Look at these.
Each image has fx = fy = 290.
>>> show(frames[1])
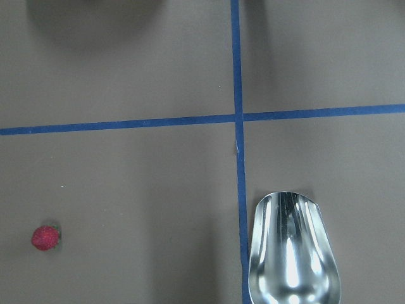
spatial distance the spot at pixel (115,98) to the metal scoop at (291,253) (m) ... 0.291
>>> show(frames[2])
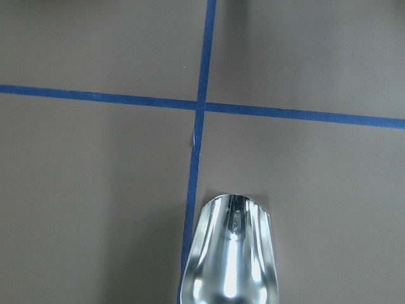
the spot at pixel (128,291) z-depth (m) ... 0.338
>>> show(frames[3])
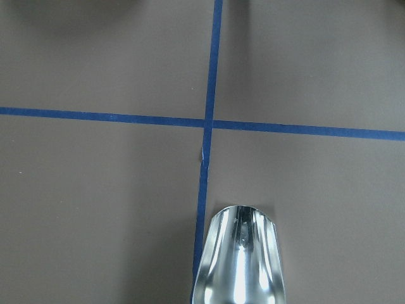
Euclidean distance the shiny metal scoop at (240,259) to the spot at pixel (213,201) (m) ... 0.071
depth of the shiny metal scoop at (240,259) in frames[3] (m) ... 0.324
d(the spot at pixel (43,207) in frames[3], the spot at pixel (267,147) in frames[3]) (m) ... 0.293
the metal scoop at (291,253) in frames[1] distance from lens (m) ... 0.330
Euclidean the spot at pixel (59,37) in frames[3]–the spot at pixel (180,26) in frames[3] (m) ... 0.159
